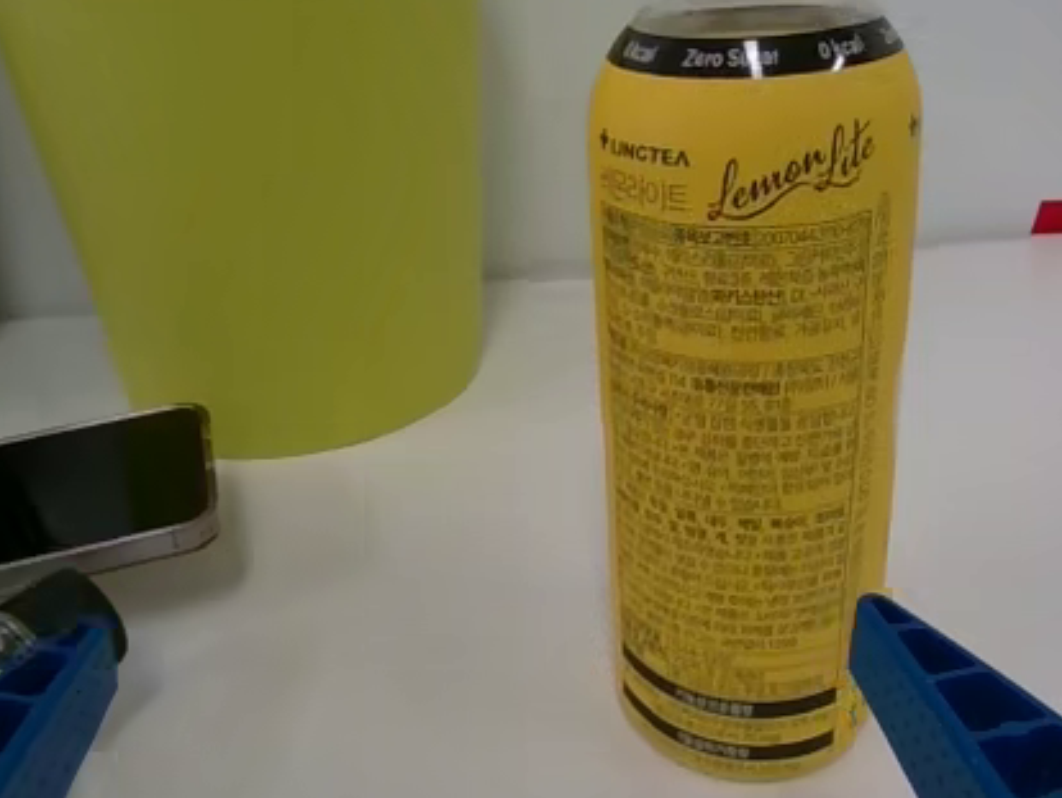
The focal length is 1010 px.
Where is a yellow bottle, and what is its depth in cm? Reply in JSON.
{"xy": [755, 173], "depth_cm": 17.0}
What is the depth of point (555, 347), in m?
0.462
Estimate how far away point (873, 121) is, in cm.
16.9
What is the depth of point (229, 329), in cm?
36.9
